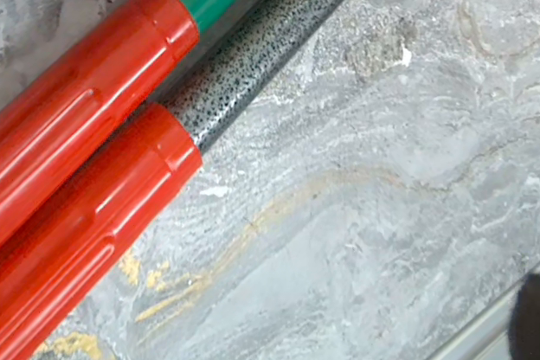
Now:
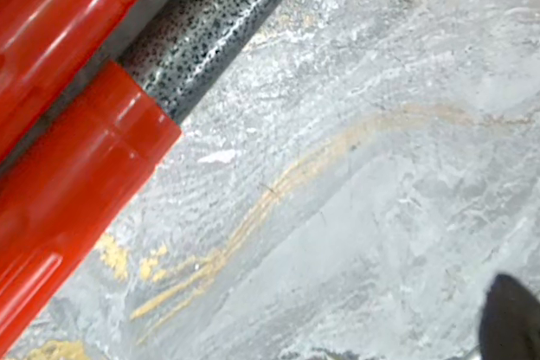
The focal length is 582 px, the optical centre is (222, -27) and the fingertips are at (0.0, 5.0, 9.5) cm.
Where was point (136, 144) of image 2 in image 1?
[171, 167]
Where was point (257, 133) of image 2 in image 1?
[245, 175]
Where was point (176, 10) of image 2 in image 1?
[207, 69]
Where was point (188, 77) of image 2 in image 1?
[213, 120]
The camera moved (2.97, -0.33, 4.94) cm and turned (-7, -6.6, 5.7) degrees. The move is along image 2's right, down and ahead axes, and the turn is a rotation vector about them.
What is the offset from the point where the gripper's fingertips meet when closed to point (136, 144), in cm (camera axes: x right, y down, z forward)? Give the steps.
Same point in image 1: (171, 167)
Lens distortion: small
With the camera's turn undone = (171, 167) rotated by (7, 6.6, -5.7) degrees = (254, 91)
Shift in x = 254 - 136 = 118 px
Pixels from centre = 254 - 222 = 32 px
Depth = (focal length * move right - pixels from centre * move ahead) / shift = (582 * 2.97 - 32 * 4.94) / 118 = (1728.54 - 158.08) / 118 = 1570.46 / 118 = 13.3 cm
Right of the camera ≈ -2.0 cm
Down from the camera ≈ 3.6 cm
Offset = (right, down, depth) - fingertips = (-2.0, 3.6, 13.3) - (0.0, 5.0, 9.5) = (-2.0, -1.4, 3.8) cm
Between the fingers? no
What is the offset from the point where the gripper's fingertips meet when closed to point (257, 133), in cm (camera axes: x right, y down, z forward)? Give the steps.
Same point in image 1: (245, 175)
Lens distortion: small
With the camera's turn undone = (245, 175) rotated by (7, 6.6, -5.7) degrees = (327, 94)
Shift in x = 327 - 257 = 70 px
Pixels from centre = 327 - 222 = 105 px
Depth = (focal length * move right - pixels from centre * move ahead) / shift = (582 * 2.97 - 105 * 4.94) / 70 = (1728.54 - 518.7) / 70 = 1209.84 / 70 = 17.3 cm
Right of the camera ≈ 1.0 cm
Down from the camera ≈ 4.4 cm
Offset = (right, down, depth) - fingertips = (1.0, 4.4, 17.3) - (0.0, 5.0, 9.5) = (1.0, -0.6, 7.8) cm
Between the fingers? no
